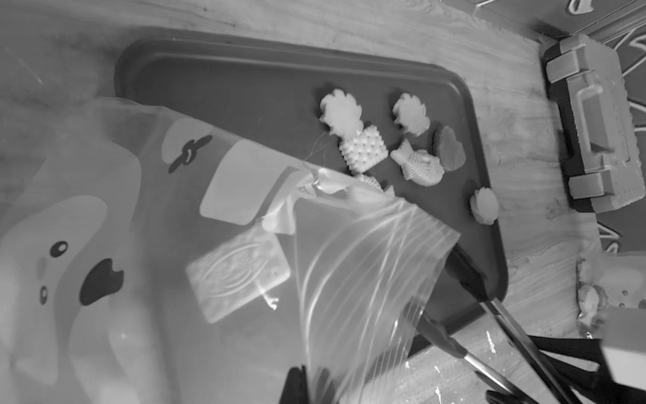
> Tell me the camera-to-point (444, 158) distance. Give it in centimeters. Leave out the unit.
33.6
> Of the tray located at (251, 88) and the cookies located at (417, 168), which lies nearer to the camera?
tray
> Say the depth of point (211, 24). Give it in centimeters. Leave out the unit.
23.4
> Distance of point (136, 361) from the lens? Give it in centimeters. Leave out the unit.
17.0
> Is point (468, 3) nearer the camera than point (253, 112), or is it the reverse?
point (253, 112)
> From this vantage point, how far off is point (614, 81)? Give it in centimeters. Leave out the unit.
54.9
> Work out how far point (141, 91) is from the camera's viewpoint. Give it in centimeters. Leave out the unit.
19.8
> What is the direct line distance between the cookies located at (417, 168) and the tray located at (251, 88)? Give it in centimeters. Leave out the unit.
17.6
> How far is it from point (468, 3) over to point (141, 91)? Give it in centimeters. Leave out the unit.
48.8
